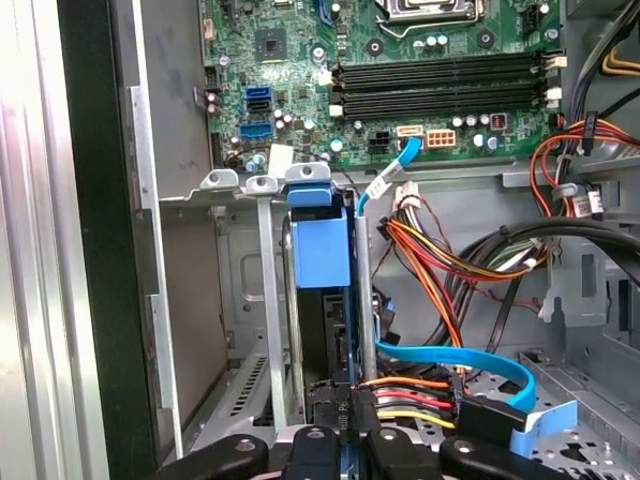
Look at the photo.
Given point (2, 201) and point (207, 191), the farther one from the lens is point (2, 201).
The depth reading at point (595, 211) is 26 centimeters.
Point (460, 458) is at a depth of 10 centimeters.
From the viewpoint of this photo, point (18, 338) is 34 centimeters away.
